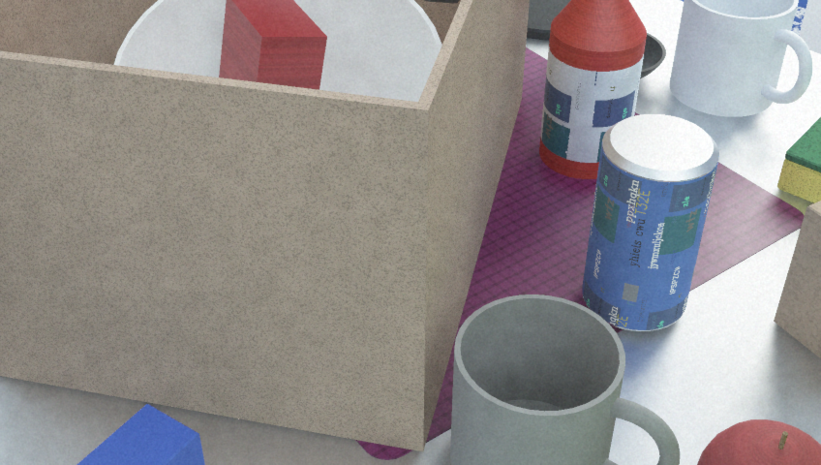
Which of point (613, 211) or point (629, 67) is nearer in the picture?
point (613, 211)

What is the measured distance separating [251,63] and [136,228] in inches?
5.60

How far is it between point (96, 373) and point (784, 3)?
1.962 ft

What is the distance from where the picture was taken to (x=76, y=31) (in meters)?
0.657

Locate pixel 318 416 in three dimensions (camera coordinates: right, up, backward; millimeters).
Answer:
(-51, -101, -587)

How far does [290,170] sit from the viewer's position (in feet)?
1.590

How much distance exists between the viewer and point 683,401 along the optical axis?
0.616m

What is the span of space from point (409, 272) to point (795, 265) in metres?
0.264

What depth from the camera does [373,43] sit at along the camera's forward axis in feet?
2.262

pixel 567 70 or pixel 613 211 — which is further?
pixel 567 70

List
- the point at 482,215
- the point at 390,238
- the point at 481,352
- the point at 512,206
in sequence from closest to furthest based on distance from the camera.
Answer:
1. the point at 390,238
2. the point at 481,352
3. the point at 482,215
4. the point at 512,206

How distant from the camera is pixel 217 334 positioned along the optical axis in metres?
0.564

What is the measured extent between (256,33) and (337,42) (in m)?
0.098

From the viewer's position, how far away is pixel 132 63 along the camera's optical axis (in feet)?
2.110

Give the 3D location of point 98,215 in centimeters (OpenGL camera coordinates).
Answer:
(-15.6, 0.8, -53.0)

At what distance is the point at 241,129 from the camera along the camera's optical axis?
0.477 meters

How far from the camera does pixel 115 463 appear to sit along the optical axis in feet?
1.686
